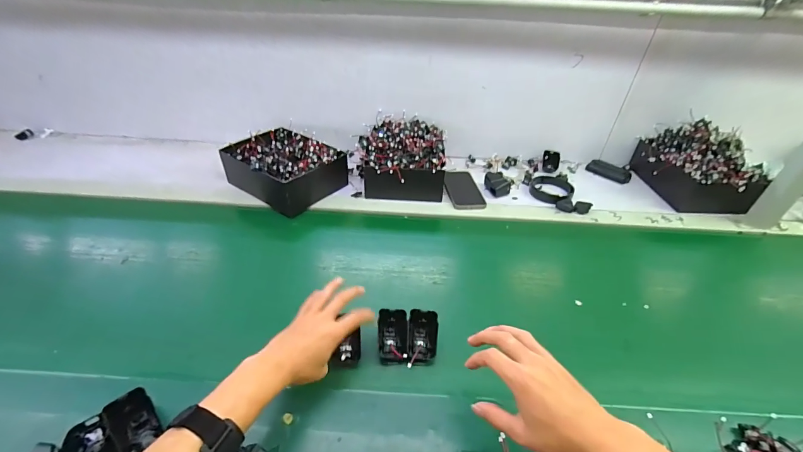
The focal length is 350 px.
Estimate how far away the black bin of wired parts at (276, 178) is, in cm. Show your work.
Opposite edges: (225, 146), (334, 192)
True size ≈ 27.5 cm
Size in pixels = √((334 - 225)² + (192 - 146)²) = 118 px
Depth = focal length × true size / size in pixels = 350 × 27.5 / 118 = 81.6 cm
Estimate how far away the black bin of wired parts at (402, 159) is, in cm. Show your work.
Opposite edges: (361, 159), (446, 159)
True size ≈ 20.5 cm
Size in pixels = 446 - 361 = 85 px
Depth = focal length × true size / size in pixels = 350 × 20.5 / 85 = 84.4 cm
